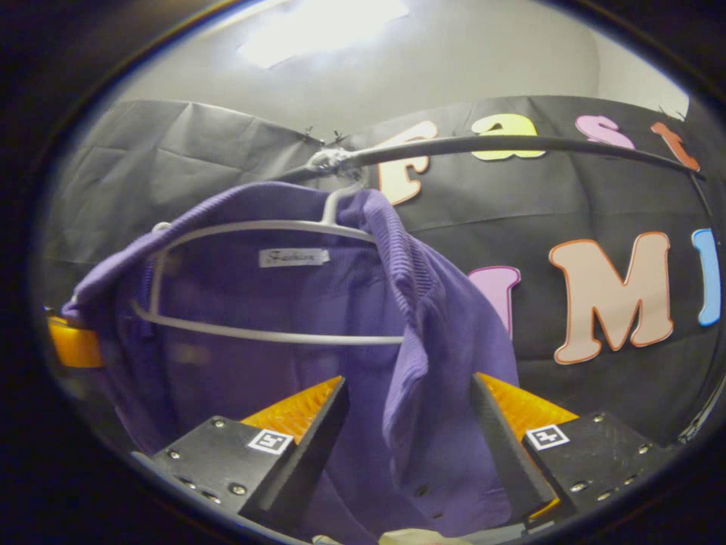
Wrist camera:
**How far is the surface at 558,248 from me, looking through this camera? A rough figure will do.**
Somewhere near 38 cm.

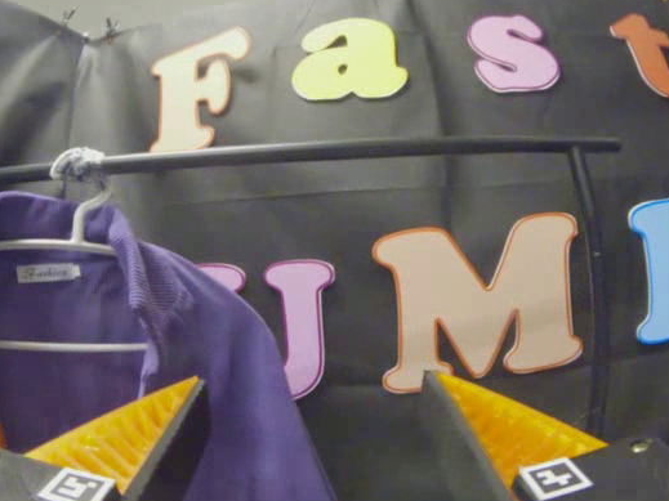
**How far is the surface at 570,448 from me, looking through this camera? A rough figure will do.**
Somewhere near 8 cm.

